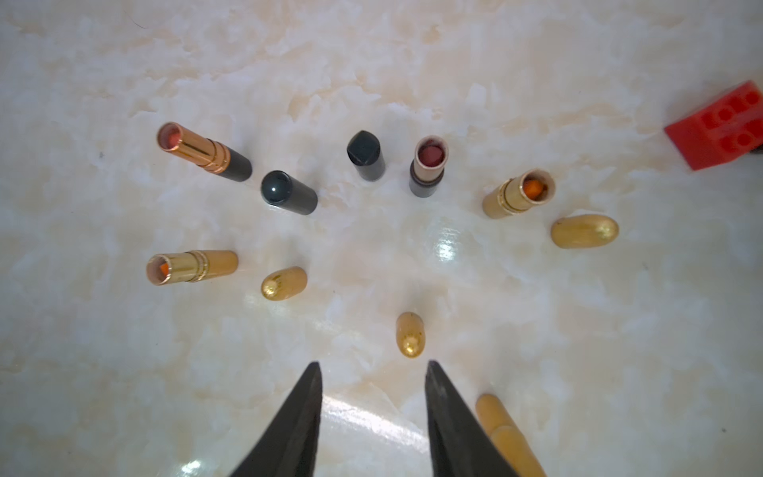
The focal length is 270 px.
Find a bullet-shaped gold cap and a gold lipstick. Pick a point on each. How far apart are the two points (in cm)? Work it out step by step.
Bullet-shaped gold cap: at (284, 282), depth ≈ 16.8 cm
Gold lipstick: at (197, 265), depth ≈ 16.6 cm
Gap across the image ≈ 5.5 cm
Depth gap = 16.8 - 16.6 = 0.2 cm
Distance = √(gap across the image² + depth gap²) = √(5.5² + 0.2²) = 5.5 cm
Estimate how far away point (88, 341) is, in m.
0.206
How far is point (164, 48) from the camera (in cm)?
21.5
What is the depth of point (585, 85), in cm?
17.8
